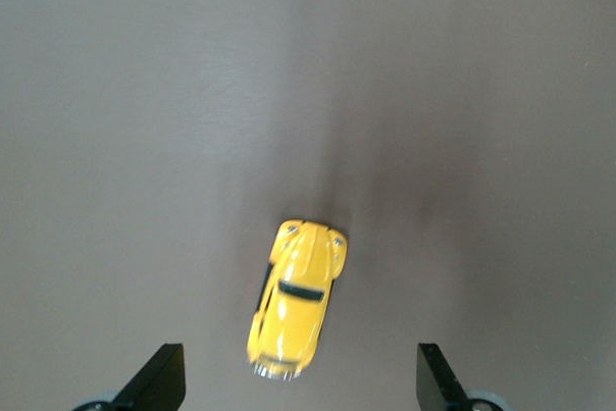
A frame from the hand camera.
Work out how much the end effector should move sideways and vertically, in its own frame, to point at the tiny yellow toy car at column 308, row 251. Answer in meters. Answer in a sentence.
Go 0.001 m to the left and 0.025 m up.
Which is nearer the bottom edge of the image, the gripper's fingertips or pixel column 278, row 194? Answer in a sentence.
The gripper's fingertips are closer to the bottom edge than pixel column 278, row 194.
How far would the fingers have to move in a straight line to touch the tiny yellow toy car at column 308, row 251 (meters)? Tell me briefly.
roughly 0.087 m
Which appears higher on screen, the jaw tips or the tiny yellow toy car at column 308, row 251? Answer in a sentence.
In the camera image, the tiny yellow toy car at column 308, row 251 appears higher than the jaw tips.
